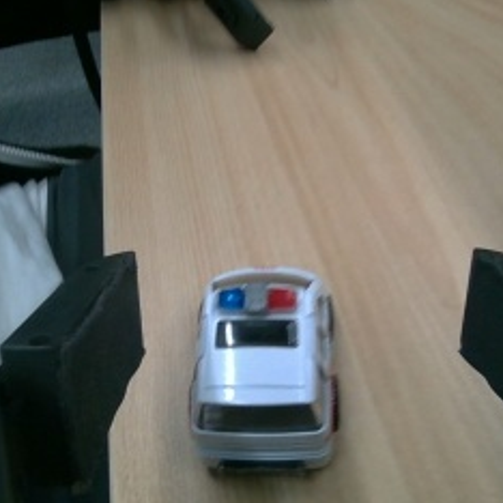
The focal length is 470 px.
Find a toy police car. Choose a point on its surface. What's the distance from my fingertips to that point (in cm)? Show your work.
Where the fingertips would meet: pixel (298, 272), depth ≈ 11.2 cm
Toy police car: pixel (265, 383), depth ≈ 11.0 cm
Forward = object depth - fingertip depth = 11.0 - 11.2 = -0.2 cm
Right of the fingertips ≈ -0.8 cm
Down from the fingertips ≈ 2.6 cm
Straight-line distance = sqrt(forward^2 + right^2 + down^2) = sqrt((-0.2)^2 + (-0.8)^2 + 2.6^2) = 2.7 cm
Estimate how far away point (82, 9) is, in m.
0.349
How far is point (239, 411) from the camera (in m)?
0.116
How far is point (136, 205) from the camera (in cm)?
20.4
